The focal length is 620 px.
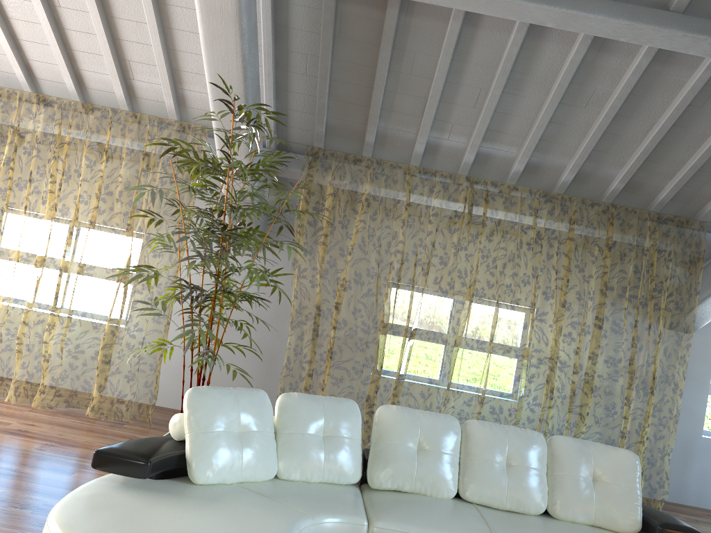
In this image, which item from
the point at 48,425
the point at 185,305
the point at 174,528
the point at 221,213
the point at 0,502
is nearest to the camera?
the point at 174,528

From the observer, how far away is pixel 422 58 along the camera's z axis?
4.45 metres

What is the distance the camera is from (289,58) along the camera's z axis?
4.65 meters

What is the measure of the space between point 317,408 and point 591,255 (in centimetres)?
864

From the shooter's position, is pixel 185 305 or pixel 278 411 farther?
pixel 185 305

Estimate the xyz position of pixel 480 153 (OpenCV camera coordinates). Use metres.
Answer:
(1.05, -0.96, 5.20)

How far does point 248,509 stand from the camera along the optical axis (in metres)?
2.53

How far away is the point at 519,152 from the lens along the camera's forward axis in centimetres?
510

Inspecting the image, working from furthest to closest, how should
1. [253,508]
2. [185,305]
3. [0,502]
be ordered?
[185,305]
[0,502]
[253,508]

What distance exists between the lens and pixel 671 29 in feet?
12.1

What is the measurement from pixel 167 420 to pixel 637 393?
24.9ft

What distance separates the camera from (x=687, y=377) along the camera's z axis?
6.06 meters

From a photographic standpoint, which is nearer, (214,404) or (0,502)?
(214,404)

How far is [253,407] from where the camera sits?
9.81ft

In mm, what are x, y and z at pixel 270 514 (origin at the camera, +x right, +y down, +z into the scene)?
(-350, 1021, 2532)

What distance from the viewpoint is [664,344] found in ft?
33.8

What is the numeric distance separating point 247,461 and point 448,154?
10.9 ft

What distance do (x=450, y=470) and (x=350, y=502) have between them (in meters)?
0.60

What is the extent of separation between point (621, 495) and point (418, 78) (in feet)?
10.2

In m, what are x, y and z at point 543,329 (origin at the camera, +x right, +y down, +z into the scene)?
(3.20, 1.07, 10.49)

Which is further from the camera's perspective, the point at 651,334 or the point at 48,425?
the point at 651,334

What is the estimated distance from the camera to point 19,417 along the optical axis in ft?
15.2

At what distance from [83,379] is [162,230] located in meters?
3.33
